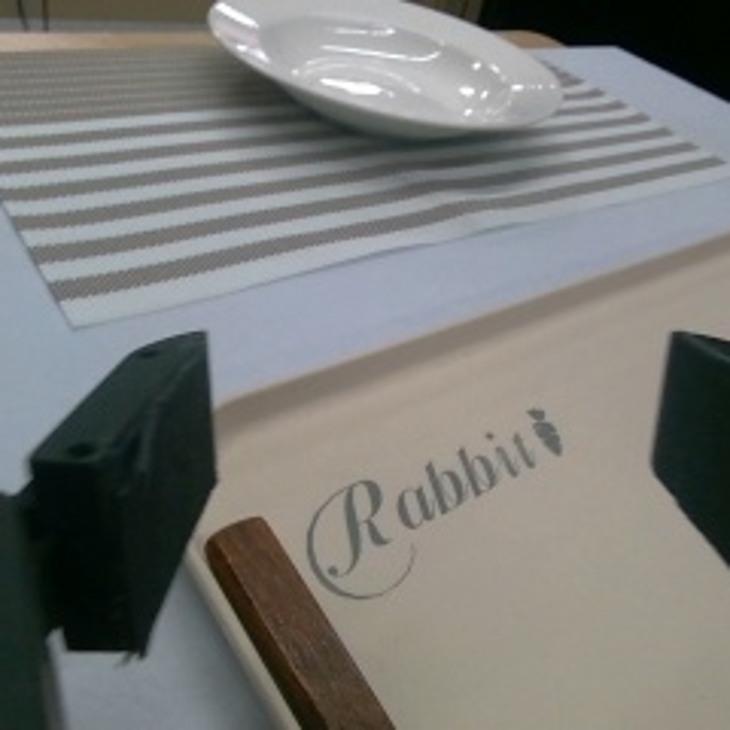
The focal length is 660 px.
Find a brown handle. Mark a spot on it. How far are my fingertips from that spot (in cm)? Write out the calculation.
Where the fingertips would meet: pixel (428, 403), depth ~ 11.2 cm
Brown handle: pixel (293, 625), depth ~ 14.3 cm
Forward = object depth - fingertip depth = 14.3 - 11.2 = 3.1 cm
Right of the fingertips ~ -2.6 cm
Down from the fingertips ~ 5.0 cm
Total distance = sqrt(forward**2 + right**2 + down**2) = sqrt(3.1**2 + (-2.6)**2 + 5.0**2) = 6.4 cm
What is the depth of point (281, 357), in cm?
22.5
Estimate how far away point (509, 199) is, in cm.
35.1
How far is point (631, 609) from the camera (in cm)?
17.8
